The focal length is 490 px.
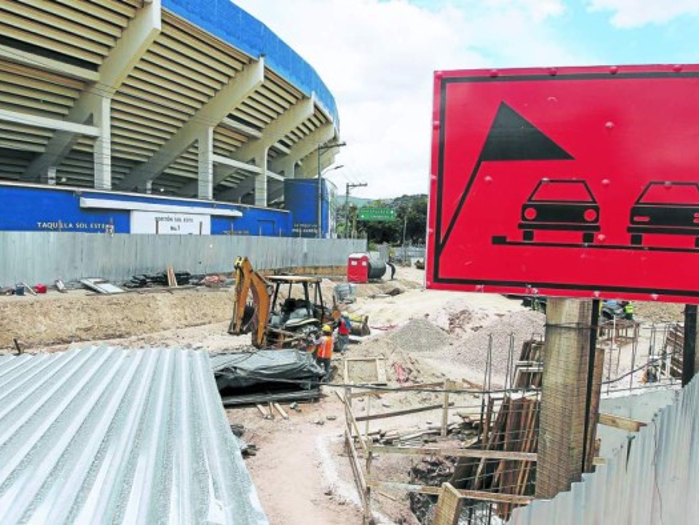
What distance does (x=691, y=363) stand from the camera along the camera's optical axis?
15.6ft

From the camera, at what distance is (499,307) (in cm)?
2153

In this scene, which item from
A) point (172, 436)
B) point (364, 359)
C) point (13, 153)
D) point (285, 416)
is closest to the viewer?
point (172, 436)

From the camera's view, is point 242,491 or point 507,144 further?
point 242,491

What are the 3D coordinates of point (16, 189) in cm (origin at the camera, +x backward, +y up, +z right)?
(-2032, 305, -1401)

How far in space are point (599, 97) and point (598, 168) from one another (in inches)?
11.5

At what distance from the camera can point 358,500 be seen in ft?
23.9

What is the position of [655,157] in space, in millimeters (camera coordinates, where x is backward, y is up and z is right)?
(-2013, 425, 1247)

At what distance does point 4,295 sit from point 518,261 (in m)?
19.6

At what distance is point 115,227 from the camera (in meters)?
24.0

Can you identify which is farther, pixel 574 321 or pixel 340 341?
pixel 340 341

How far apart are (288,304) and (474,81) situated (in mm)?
13826

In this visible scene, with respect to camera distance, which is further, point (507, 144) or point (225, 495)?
point (225, 495)

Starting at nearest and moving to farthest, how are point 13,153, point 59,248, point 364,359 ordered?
point 364,359
point 59,248
point 13,153

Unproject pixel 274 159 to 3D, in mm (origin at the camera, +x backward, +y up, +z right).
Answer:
(-44823, 9484, -6861)

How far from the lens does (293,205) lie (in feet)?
137

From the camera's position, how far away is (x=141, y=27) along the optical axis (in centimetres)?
2116

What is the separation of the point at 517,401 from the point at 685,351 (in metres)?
3.01

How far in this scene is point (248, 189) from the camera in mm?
42070

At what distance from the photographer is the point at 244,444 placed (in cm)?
854

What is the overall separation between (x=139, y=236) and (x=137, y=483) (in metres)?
20.4

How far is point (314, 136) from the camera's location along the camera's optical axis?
44.0 meters

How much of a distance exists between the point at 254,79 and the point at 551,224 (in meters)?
28.5
